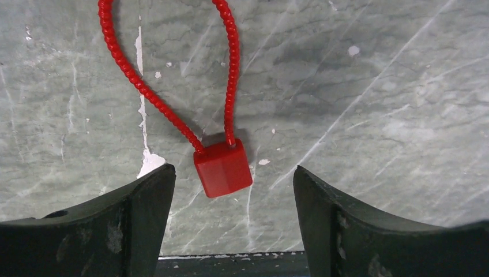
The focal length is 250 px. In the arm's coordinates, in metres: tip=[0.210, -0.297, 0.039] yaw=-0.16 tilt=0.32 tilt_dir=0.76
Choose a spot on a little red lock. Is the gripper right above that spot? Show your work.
Little red lock: pixel (223, 168)
Where the gripper would land: (231, 158)
Gap right in the picture ~ -0.005 m
Gap up in the picture ~ -0.006 m
Picture right, in the arm's axes = (cos(yaw), sin(yaw)) = (cos(-0.16), sin(-0.16)) = (0.987, -0.159)
Picture up, in the arm's axes = (-sin(yaw), cos(yaw)) = (0.159, 0.987)
Move = gap right * picture right + gap up * picture up = -0.005 * (0.987, -0.159) + (-0.006) * (0.159, 0.987) = (-0.006, -0.005) m
Goal = tip + move = (0.210, -0.297) + (-0.006, -0.005) = (0.204, -0.302) m
Length of the move = sqrt((-0.006)**2 + (-0.005)**2) = 0.008 m
Lined up (within 0.02 m)? 0.008 < 0.02, so yes
